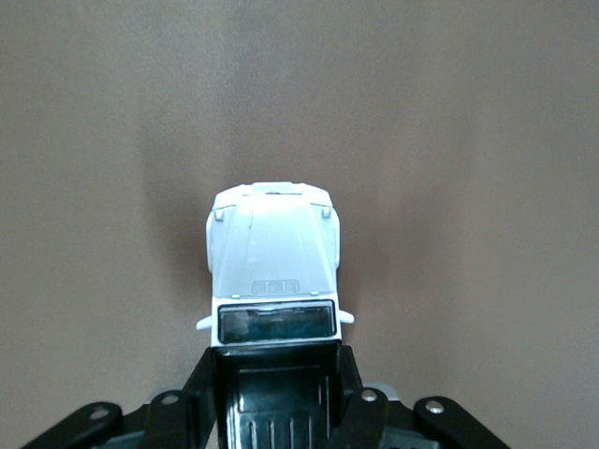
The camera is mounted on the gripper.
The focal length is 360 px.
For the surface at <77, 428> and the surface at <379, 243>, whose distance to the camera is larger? The surface at <379, 243> is more distant.
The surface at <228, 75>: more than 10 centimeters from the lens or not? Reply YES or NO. YES
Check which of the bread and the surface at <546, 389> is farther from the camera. I can't find the bread in this picture.
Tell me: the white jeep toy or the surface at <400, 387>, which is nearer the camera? The white jeep toy is in front.
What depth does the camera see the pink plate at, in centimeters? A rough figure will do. I'd need a view that shows the pink plate, and this one doesn't.
